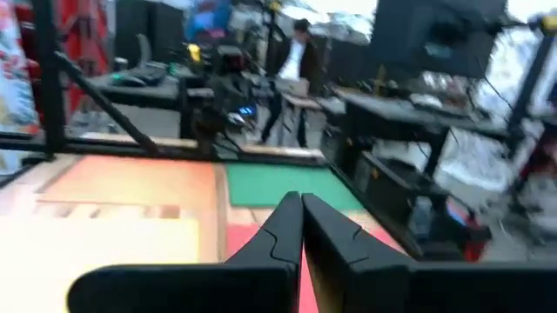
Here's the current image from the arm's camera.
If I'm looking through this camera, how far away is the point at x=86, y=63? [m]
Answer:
about 2.681m
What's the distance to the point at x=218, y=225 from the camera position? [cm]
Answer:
about 49.9cm
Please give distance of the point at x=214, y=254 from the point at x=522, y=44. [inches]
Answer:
about 169.6in
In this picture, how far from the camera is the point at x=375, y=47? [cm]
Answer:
about 131.0cm
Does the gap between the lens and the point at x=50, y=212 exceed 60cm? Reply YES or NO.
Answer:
NO
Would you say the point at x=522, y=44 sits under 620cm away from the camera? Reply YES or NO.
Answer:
YES
